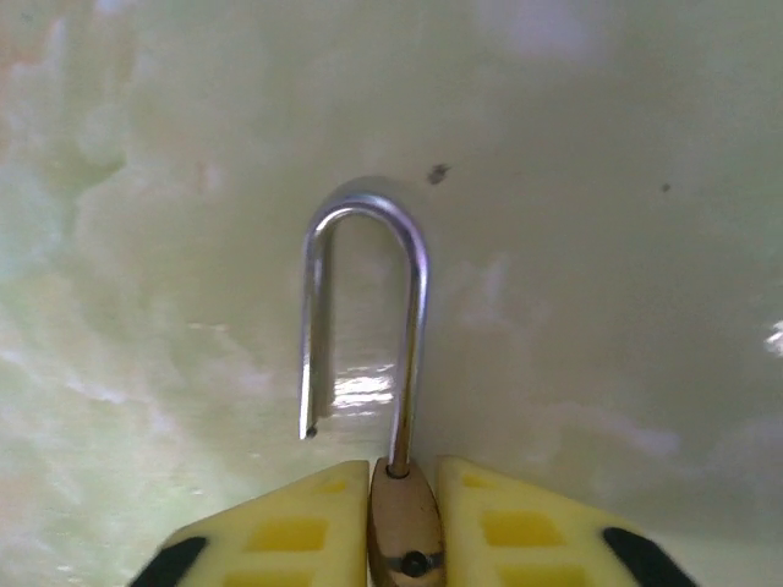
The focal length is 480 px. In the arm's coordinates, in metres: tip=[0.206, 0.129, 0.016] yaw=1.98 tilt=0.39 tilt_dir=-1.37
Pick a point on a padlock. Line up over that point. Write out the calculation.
Padlock: pixel (406, 527)
Where the gripper would land: (403, 480)
Error right in the image: about 0.005 m
Error up in the image: about 0.001 m
Image right, in the arm's axes = (cos(yaw), sin(yaw)) = (cos(1.98), sin(1.98)) = (-0.398, 0.917)
Image up, in the arm's axes = (-sin(yaw), cos(yaw)) = (-0.917, -0.398)
Move = error right * image right + error up * image up = 0.005 * (-0.398, 0.917) + 0.001 * (-0.917, -0.398) = (-0.003, 0.004) m
Goal = tip + move = (0.206, 0.129) + (-0.003, 0.004) = (0.203, 0.133) m
Distance to move = sqrt((-0.003)^2 + 0.004^2) = 0.005 m
Lined up to begin with (within 0.02 m)? 0.005 < 0.02, so yes
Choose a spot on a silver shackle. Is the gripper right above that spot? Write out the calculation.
Silver shackle: pixel (363, 202)
Where the gripper would land: (403, 480)
Error right in the image: about -0.008 m
Error up in the image: about 0.052 m
Image right, in the arm's axes = (cos(yaw), sin(yaw)) = (cos(1.98), sin(1.98)) = (-0.398, 0.917)
Image up, in the arm's axes = (-sin(yaw), cos(yaw)) = (-0.917, -0.398)
Move = error right * image right + error up * image up = -0.008 * (-0.398, 0.917) + 0.052 * (-0.917, -0.398) = (-0.044, -0.028) m
Goal = tip + move = (0.206, 0.129) + (-0.044, -0.028) = (0.162, 0.101) m
Distance to move = sqrt((-0.044)^2 + (-0.028)^2) = 0.052 m
Lined up (within 0.02 m)? 0.052 >= 0.02, so no
